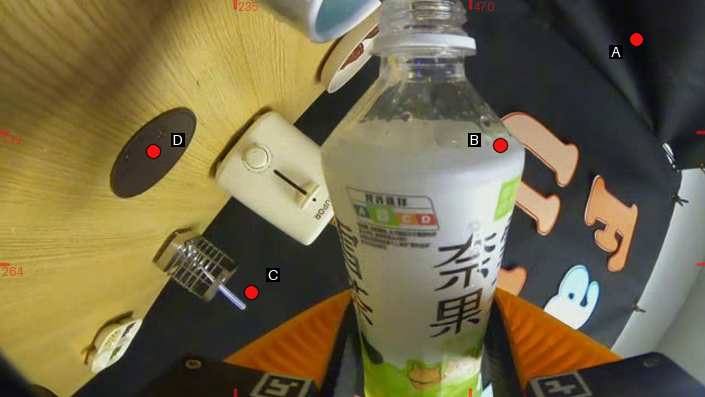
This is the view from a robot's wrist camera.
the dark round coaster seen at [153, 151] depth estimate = 26.3 centimeters
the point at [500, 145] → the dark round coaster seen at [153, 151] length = 27.7 centimeters
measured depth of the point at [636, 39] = 69.9 centimeters
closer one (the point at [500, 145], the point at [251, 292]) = The point at [500, 145]
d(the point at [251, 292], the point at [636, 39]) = 127.3 centimeters
